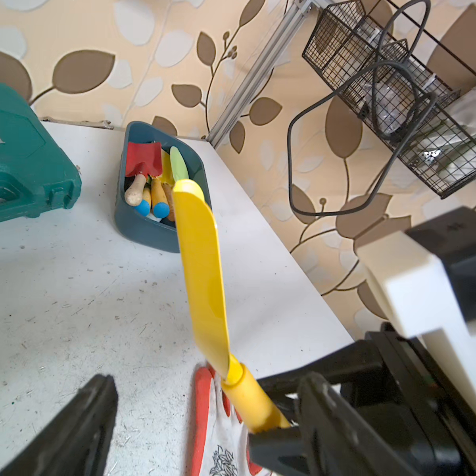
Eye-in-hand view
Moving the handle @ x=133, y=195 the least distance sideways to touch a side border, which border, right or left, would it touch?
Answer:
left
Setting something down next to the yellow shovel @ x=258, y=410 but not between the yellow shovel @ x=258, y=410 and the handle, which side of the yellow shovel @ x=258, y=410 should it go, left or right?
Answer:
right
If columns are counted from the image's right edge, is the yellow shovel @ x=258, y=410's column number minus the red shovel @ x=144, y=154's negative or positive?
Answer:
negative
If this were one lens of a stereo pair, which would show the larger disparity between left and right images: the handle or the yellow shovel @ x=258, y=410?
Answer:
the yellow shovel
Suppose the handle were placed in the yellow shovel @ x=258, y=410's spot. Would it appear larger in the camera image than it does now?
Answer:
yes
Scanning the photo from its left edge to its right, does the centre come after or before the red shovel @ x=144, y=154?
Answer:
after
